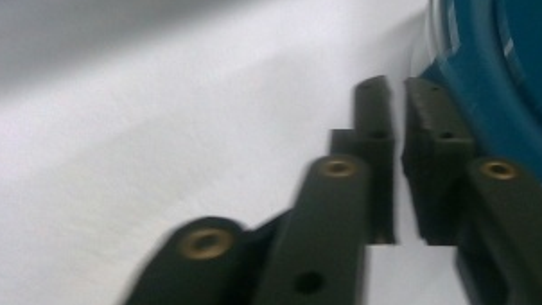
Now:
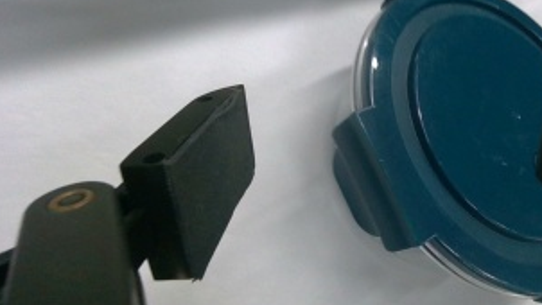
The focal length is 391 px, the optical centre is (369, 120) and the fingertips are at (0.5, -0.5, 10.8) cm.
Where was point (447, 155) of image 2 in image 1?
out of view
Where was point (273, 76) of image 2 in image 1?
[339, 34]
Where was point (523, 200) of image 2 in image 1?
out of view
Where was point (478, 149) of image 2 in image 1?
out of view
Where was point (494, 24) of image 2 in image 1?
out of view
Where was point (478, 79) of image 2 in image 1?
out of view
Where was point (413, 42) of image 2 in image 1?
out of view
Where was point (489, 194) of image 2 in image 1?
out of view
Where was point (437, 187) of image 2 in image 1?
[536, 130]
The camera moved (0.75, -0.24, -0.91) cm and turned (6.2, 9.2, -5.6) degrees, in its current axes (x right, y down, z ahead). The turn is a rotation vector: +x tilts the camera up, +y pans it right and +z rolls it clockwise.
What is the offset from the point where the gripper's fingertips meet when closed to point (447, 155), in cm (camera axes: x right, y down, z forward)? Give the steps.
In image 1: out of view, so can't triangulate
Depth ≈ 14.6 cm
Right of the camera = (x - centre x) · depth / focal length = (447 - 369) · 14.6 / 391 = 2.9 cm
Down from the camera = (y - centre y) · depth / focal length = (155 - 120) · 14.6 / 391 = 1.3 cm
Offset = (right, down, depth) - fingertips = (2.9, 1.3, 14.6) - (0.5, -0.5, 10.8) = (2.4, 1.8, 3.8) cm
Between the fingers? no
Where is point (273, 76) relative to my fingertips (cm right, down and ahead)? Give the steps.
In image 1: (339, 34)
Lens distortion: small
Without the rotation = (339, 34) rotated by (-6.2, -9.2, 5.6) degrees = (282, 70)
Shift in x = 282 - 273 = 9 px, too small to triangulate
Depth ≈ 20.5 cm
Right of the camera = (x - centre x) · depth / focal length = (273 - 369) · 20.5 / 391 = -5.0 cm
Down from the camera = (y - centre y) · depth / focal length = (76 - 120) · 20.5 / 391 = -2.3 cm
Offset = (right, down, depth) - fingertips = (-5.0, -2.3, 20.5) - (0.5, -0.5, 10.8) = (-5.5, -1.8, 9.7) cm
Between the fingers? no
